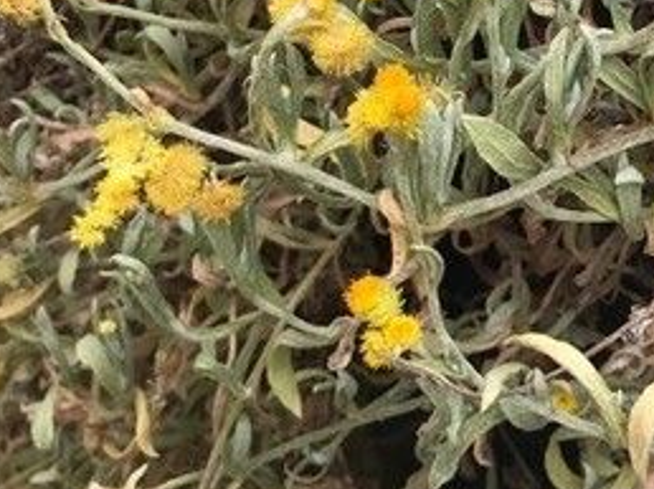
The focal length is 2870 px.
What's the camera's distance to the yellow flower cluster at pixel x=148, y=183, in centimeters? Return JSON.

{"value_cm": 63.3}

